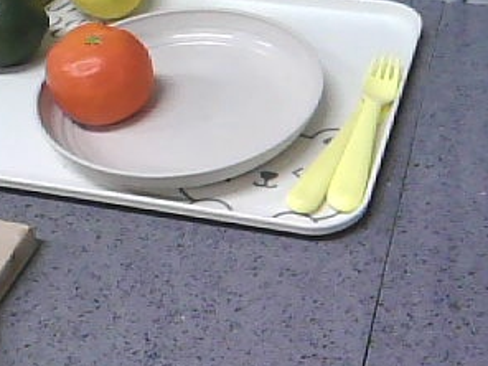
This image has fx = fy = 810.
### Considering only width, is the orange seen at [99, 66] narrow enough to pass between fingers opened to 6 inches? (yes/no)
Yes.

### To sit in the horizontal centre of the image, should the orange seen at [99, 66] move right or left?
Right.

